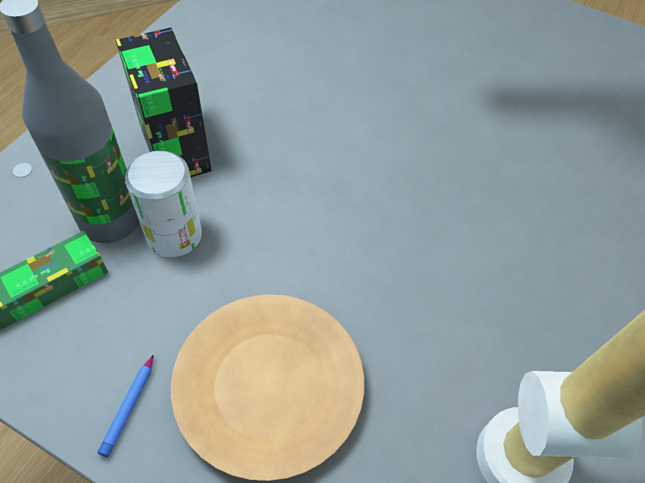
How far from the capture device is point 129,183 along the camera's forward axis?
62.6 cm

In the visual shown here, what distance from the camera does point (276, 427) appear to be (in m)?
0.612

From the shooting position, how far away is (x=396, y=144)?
0.836m

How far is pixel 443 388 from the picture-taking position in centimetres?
64.7

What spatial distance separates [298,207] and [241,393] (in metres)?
0.251

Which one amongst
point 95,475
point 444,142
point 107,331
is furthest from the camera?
point 444,142

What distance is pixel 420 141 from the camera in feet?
2.760

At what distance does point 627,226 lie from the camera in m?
0.777

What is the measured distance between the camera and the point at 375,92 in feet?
2.923

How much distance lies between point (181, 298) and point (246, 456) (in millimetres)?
197

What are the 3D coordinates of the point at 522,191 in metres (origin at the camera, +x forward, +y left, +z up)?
(0.801, -0.264, 0.067)

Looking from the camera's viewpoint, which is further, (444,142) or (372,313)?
(444,142)

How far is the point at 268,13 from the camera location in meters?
0.980

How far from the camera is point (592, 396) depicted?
41.4cm

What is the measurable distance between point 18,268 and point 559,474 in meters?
0.592

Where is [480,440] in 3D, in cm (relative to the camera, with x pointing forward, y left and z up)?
(60.3, -15.7, -19.9)

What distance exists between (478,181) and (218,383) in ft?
1.401

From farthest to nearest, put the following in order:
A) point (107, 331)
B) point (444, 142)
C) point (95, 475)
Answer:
point (444, 142) → point (107, 331) → point (95, 475)

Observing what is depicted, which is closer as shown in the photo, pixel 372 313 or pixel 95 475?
pixel 95 475

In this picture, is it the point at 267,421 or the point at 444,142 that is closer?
the point at 267,421

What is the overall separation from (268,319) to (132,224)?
209 millimetres

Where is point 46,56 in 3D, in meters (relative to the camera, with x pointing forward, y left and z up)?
(0.527, 0.240, 0.161)

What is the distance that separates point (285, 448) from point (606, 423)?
302 mm
